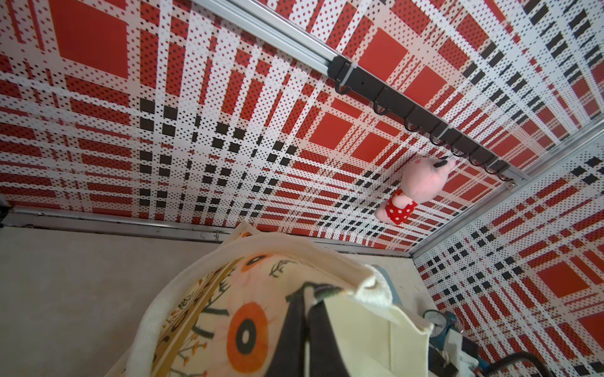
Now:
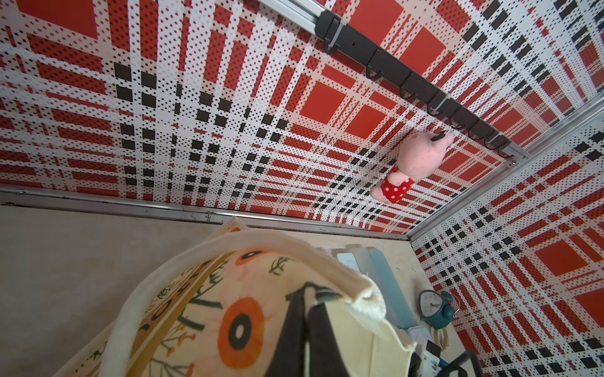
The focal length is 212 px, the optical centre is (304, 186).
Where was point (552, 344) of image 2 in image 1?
[557, 367]
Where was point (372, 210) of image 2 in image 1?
[375, 228]
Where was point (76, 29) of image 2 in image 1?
[109, 70]
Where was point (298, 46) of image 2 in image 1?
[310, 83]
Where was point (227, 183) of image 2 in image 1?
[236, 204]
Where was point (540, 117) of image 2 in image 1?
[537, 142]
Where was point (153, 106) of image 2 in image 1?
[172, 135]
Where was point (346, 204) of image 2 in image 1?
[350, 222]
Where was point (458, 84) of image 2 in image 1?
[458, 114]
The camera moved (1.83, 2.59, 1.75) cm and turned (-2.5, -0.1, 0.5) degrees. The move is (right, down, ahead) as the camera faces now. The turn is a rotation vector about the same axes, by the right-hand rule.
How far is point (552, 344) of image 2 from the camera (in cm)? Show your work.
Same point in image 1: (557, 367)
Lens distortion: small, but non-square pixels can throw off triangulation
Estimated depth ~ 56.6 cm
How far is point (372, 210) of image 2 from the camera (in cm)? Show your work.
Same point in image 1: (375, 228)
Lens distortion: small
Without the rotation = (375, 228) rotated by (2.5, 0.1, -0.5) degrees = (375, 218)
Shift in y = 218 - 210 = 8 px, too small to triangulate
Estimated depth ~ 77.6 cm
